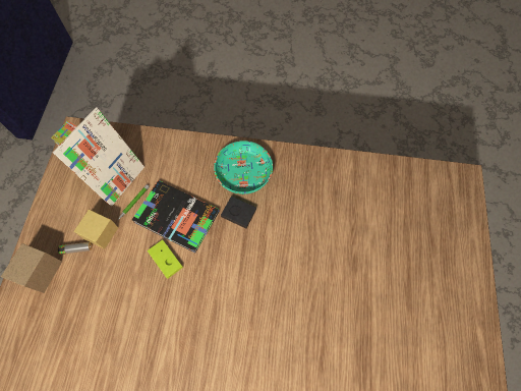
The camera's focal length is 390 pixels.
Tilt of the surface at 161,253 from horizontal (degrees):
0
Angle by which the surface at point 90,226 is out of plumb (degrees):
90
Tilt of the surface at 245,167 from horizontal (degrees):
0
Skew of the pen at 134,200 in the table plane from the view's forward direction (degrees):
31
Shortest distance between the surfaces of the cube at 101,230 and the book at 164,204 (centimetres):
3.7
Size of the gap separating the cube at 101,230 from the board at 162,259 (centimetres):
9.7
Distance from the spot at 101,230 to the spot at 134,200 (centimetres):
11.9
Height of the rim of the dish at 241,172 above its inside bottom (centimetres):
2.9
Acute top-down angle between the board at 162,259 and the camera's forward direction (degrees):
42
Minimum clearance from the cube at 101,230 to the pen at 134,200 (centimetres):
1.6
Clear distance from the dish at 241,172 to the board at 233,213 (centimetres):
1.0
